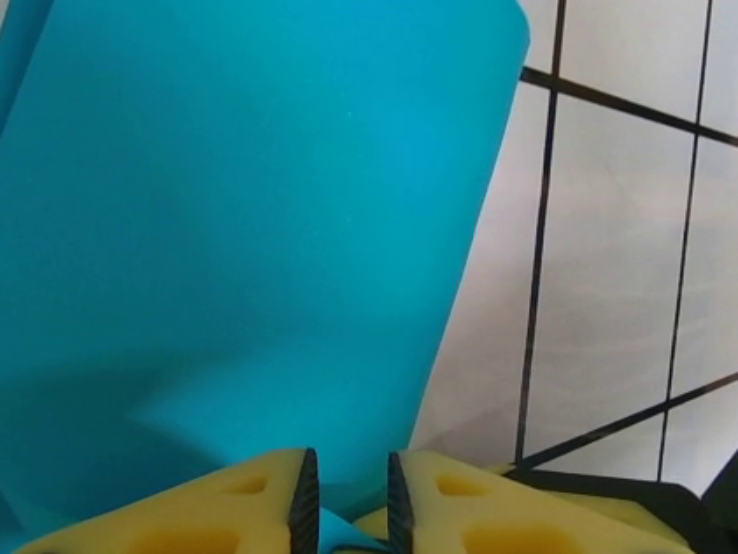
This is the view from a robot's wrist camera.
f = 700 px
1. Does the sheet located at 225,155 appear deeper in the image than pixel 323,349?
no
2. Does pixel 609,318 appear deeper in the image than pixel 288,514?
yes
3. Does pixel 467,69 appear deeper in the image than pixel 246,405?
yes
4. What's the straight distance from pixel 102,402 over to the sheet located at 225,155?
4.1 cm
5. Compute the depth of pixel 102,402 in camera coordinates.
9.8 cm
